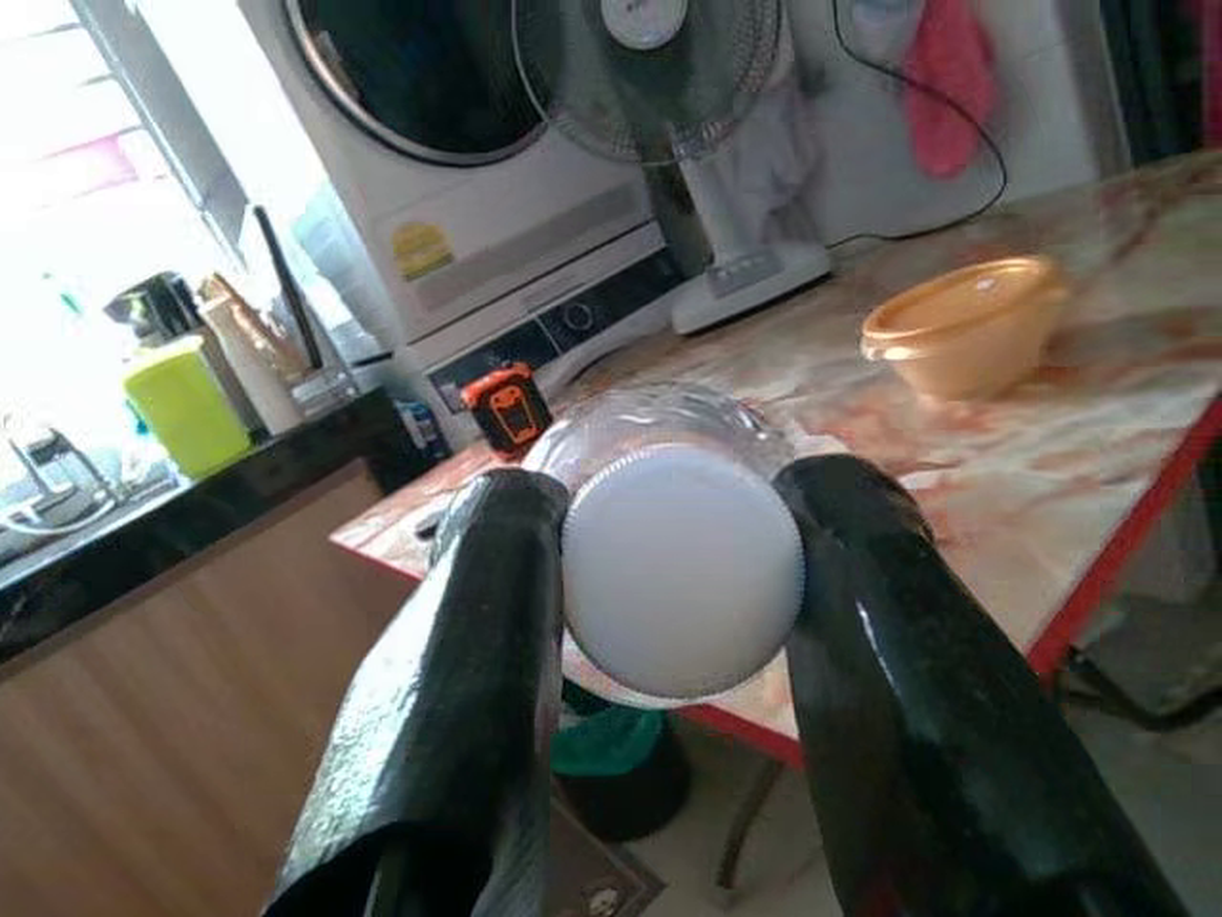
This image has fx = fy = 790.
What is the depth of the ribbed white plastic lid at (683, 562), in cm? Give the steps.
Real size ≈ 2.9 cm
Edge pixels: (683, 446), (683, 698)
Size in the image = 698 - 446 = 252 px
Depth = focal length · real size / size in the image = 790 · 2.9 / 252 = 9.1 cm
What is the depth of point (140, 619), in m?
1.105
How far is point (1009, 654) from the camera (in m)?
0.066
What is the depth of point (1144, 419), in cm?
42.0
